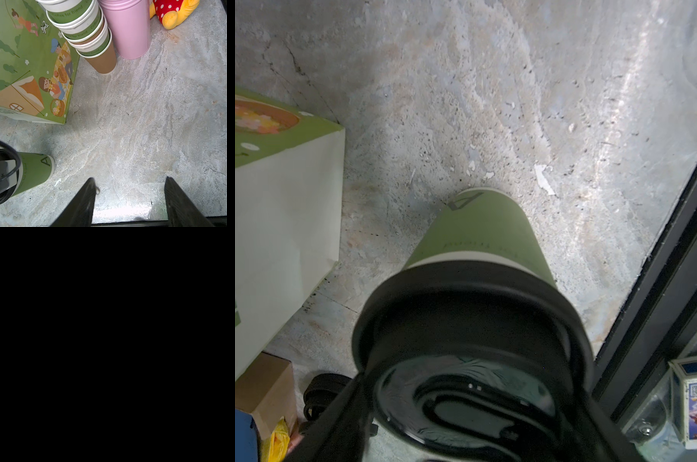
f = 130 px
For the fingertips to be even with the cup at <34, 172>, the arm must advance 11.8 cm.
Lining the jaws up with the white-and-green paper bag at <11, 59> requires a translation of 19.5 cm left and 6.5 cm up.
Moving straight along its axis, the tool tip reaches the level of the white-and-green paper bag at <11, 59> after 16.9 cm.
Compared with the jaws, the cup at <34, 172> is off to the left.
